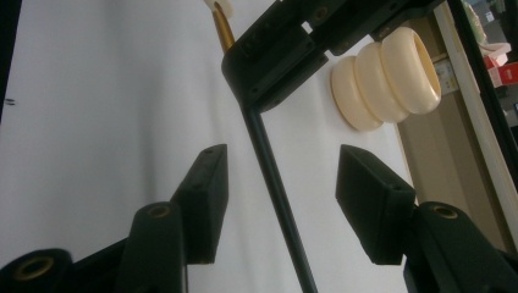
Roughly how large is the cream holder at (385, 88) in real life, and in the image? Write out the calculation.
True span ~ 12.8 cm
Edge pixels: (338, 107), (430, 61)
Apparent span = sqrt((430 - 338)**2 + (107 - 61)**2) = 103 px
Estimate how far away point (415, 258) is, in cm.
6.7
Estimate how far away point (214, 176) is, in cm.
7.8
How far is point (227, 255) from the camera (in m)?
0.17
